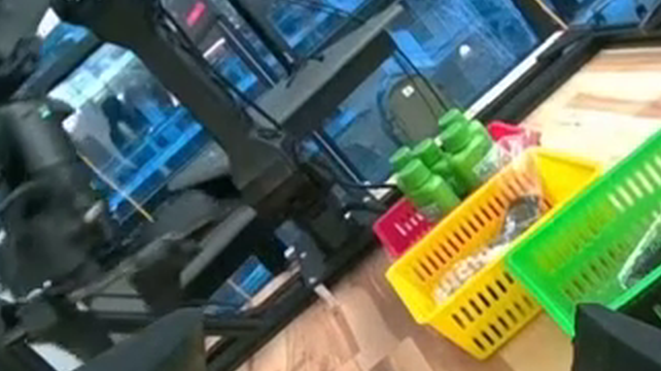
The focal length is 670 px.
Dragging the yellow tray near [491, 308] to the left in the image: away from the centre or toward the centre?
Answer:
toward the centre
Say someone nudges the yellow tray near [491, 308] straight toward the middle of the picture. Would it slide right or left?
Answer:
left
